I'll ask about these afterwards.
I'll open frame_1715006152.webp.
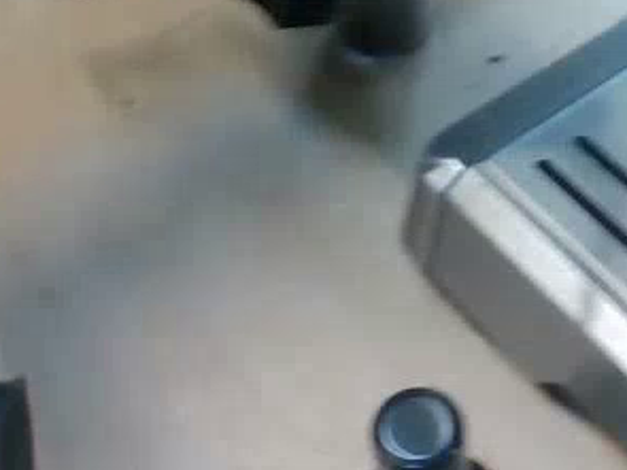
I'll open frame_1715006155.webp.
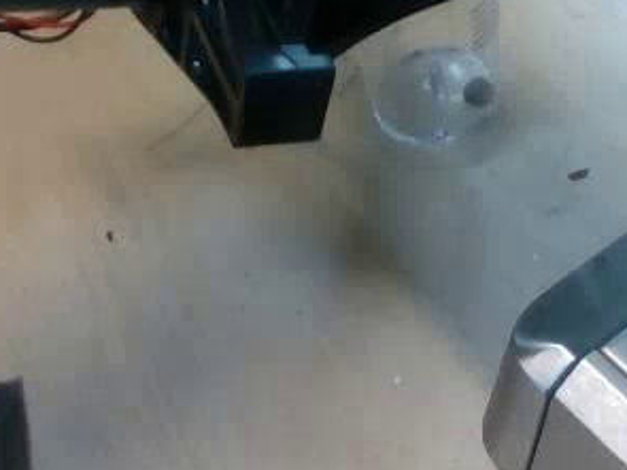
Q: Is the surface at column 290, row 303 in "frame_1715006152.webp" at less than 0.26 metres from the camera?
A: No.
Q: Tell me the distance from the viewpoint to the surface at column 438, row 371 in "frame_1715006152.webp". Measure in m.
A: 0.43 metres.
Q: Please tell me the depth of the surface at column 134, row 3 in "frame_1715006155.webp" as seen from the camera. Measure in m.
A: 0.30 metres.
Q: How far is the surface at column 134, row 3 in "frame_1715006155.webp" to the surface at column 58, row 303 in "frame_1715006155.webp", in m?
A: 0.13 metres.
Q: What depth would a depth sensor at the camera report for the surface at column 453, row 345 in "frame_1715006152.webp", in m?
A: 0.43 metres.
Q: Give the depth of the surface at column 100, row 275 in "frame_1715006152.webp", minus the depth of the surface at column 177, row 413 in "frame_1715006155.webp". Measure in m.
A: 0.10 metres.
